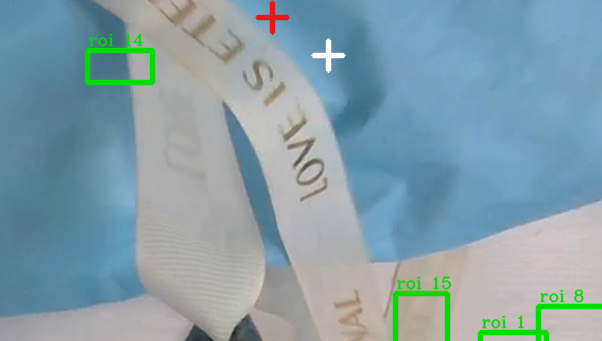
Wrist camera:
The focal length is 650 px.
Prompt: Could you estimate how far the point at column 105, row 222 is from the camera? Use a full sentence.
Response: Measured from the camera, the point at column 105, row 222 is 203 millimetres away.

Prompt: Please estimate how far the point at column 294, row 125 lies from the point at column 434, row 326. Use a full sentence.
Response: The point at column 294, row 125 and the point at column 434, row 326 sit about 130 millimetres from each other.

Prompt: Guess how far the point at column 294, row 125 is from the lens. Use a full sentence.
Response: As far as I can tell, the point at column 294, row 125 is 196 millimetres from the camera.

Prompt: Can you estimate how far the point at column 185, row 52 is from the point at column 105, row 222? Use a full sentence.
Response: As the crow flies, the point at column 105, row 222 to the point at column 185, row 52 is 61 millimetres.

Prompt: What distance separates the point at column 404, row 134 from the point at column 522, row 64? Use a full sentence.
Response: The segment joining the point at column 404, row 134 and the point at column 522, row 64 has a length of 38 millimetres.

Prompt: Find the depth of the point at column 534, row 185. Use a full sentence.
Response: Measured from the camera, the point at column 534, row 185 is 213 millimetres away.

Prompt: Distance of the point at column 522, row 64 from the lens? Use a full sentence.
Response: The point at column 522, row 64 has a depth from the camera of 200 millimetres.

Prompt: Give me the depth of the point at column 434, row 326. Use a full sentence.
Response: The point at column 434, row 326 lies at roughly 279 millimetres from the camera.

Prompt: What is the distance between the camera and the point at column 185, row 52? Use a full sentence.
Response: The camera depth at the point at column 185, row 52 is 182 millimetres.

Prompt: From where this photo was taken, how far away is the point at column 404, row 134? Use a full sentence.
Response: From the viewpoint of this photo, the point at column 404, row 134 is 205 millimetres away.

